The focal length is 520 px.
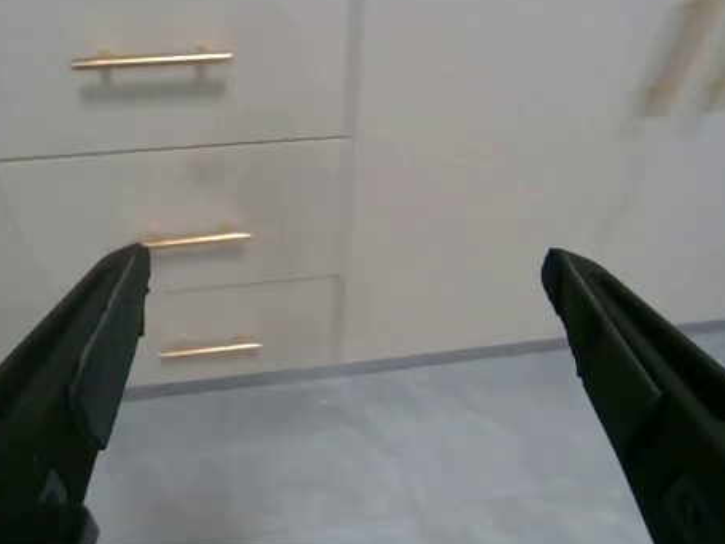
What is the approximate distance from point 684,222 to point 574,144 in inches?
12.38

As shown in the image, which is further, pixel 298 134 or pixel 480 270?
pixel 480 270

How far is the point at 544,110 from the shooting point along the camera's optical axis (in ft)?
2.221

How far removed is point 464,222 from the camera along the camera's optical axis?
78.0cm

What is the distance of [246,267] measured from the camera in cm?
72.3

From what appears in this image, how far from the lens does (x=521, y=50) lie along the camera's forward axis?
1.981ft

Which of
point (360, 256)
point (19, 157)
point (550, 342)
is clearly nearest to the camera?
point (19, 157)

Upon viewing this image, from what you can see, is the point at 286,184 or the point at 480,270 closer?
the point at 286,184

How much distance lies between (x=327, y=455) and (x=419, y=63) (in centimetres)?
64.6

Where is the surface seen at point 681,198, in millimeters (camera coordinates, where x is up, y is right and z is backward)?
(115, 497, -862)

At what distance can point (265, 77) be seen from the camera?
54.5 centimetres

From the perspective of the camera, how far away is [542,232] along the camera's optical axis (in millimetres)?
844

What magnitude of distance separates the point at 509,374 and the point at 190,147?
751 mm

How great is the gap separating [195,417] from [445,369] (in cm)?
48.4

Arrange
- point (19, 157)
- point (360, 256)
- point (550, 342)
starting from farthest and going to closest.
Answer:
point (550, 342)
point (360, 256)
point (19, 157)

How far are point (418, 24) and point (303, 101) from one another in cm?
14.4

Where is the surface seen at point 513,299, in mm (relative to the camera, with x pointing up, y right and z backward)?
(-49, 265, -951)

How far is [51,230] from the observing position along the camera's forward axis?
0.598 m

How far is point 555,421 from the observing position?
3.242 ft

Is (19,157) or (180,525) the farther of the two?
(180,525)

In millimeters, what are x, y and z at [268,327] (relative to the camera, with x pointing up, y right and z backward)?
(-91, -154, -832)

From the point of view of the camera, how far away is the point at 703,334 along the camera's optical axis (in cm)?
118.2

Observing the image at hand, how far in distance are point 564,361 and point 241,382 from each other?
642mm
